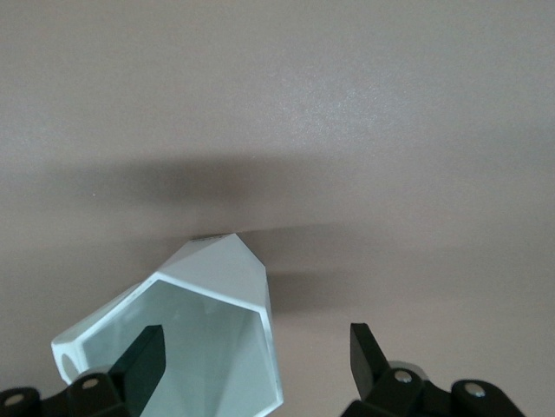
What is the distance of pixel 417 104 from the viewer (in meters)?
0.212

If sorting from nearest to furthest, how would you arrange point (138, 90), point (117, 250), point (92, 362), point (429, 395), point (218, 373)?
point (429, 395), point (92, 362), point (218, 373), point (138, 90), point (117, 250)

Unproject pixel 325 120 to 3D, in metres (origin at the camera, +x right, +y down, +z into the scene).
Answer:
(0.029, -0.057, 0.213)

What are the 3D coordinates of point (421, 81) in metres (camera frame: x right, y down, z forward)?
(0.089, -0.081, 0.209)

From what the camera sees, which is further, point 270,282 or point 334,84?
point 270,282

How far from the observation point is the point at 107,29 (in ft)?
0.662

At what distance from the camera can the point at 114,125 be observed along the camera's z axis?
21.3 cm

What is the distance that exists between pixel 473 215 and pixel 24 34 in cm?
30.7

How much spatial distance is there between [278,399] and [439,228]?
15.1 centimetres

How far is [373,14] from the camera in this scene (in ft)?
0.661

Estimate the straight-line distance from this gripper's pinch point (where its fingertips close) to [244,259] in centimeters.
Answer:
4.9

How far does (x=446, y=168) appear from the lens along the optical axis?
8.66 inches

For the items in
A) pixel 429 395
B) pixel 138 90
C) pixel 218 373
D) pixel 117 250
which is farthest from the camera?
pixel 117 250

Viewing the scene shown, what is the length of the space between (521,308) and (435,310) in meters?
0.063

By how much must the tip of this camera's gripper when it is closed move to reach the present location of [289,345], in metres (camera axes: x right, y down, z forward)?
(0.018, 0.039, 0.080)

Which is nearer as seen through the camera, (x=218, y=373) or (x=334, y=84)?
(x=218, y=373)

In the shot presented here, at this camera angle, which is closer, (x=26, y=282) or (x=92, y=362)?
(x=92, y=362)

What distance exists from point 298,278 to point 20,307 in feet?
0.653

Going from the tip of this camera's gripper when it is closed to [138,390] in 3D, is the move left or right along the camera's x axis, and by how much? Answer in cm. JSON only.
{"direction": "left", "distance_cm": 4.1}

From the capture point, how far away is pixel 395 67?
0.681 feet

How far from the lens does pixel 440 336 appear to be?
243 mm

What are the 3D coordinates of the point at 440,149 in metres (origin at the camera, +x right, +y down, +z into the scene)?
(0.105, -0.039, 0.218)

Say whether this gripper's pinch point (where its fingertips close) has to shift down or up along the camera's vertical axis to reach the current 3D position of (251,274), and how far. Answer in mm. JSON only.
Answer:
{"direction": "up", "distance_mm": 24}

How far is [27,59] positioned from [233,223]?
0.162 m

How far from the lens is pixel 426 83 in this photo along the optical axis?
0.210m

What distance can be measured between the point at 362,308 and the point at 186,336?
0.121 meters

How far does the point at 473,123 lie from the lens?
21.4cm
